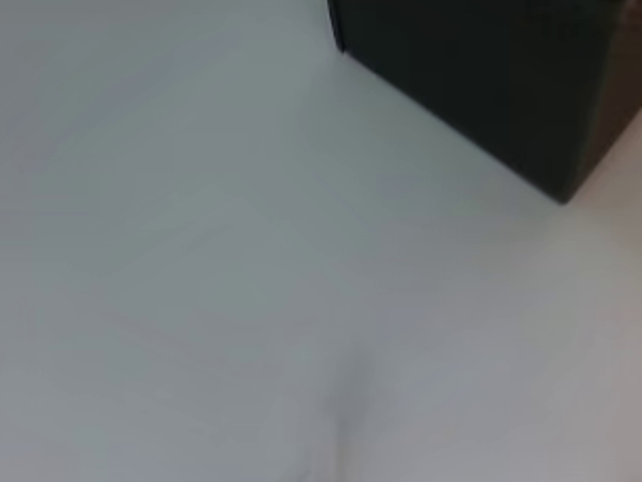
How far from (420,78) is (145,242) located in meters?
0.076

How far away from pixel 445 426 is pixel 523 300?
3.4 cm

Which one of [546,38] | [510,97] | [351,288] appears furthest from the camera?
[351,288]

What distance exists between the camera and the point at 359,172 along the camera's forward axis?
1.004ft

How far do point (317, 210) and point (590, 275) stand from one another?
66 millimetres

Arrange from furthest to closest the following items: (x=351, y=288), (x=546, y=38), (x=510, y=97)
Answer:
(x=351, y=288) > (x=510, y=97) > (x=546, y=38)

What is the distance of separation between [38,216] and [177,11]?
63 mm

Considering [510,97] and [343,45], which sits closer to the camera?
[510,97]

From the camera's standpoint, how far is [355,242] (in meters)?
0.301

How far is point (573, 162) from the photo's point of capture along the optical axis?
0.889 ft

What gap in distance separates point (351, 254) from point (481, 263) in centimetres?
3.1

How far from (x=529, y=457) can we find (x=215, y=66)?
0.123 meters

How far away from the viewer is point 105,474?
0.949 feet

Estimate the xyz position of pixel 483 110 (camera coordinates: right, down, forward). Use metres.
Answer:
(0.036, -0.029, 0.281)

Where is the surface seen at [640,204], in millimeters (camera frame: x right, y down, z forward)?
(76, -9, 297)

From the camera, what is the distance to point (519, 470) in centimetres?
28.1

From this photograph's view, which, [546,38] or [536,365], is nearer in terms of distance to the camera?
[546,38]

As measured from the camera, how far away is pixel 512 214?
0.299m

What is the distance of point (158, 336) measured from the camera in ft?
0.978

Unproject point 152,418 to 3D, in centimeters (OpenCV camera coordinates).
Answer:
(-3.8, 3.9, 29.2)

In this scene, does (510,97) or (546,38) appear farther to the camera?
(510,97)

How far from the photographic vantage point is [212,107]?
31.5cm

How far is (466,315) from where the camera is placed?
29.3 cm
